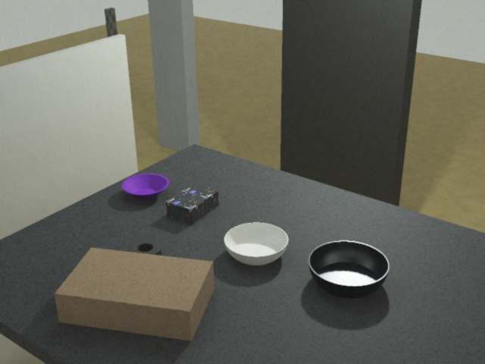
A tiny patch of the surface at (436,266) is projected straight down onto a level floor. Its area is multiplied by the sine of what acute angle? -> 90 degrees
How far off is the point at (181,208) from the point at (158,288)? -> 0.332 m
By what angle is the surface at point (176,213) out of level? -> 90 degrees
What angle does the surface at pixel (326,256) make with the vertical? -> 28 degrees
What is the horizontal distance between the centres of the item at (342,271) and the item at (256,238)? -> 0.196 m
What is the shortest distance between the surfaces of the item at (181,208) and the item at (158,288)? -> 0.216 m
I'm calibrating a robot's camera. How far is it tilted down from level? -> 27 degrees
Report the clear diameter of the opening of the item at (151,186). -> 0.103 m
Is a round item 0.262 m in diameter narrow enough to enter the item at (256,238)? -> nope
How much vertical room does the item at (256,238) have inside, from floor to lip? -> 0.030 m
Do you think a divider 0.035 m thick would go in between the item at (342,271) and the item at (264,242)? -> yep
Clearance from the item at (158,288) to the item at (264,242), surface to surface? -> 0.078 m
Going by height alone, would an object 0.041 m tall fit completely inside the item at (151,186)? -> nope
